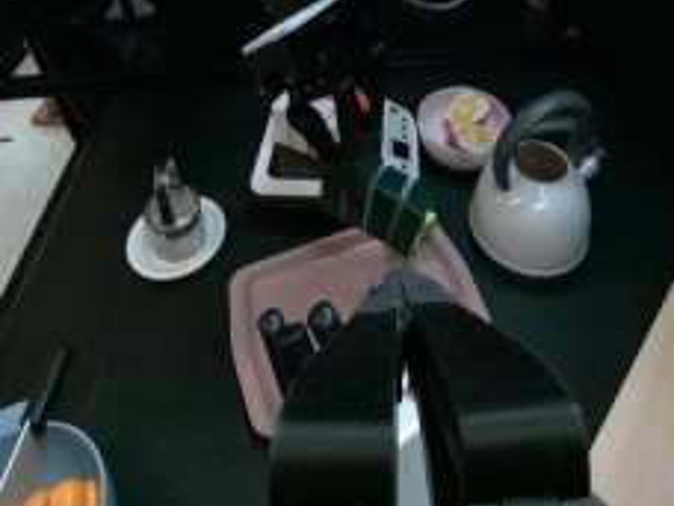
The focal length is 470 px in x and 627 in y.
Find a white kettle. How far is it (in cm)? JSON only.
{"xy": [542, 199], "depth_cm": 42.4}
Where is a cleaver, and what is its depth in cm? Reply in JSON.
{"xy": [16, 466], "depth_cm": 27.3}
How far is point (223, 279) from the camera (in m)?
0.441
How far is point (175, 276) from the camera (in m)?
0.438
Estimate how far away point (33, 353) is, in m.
0.389
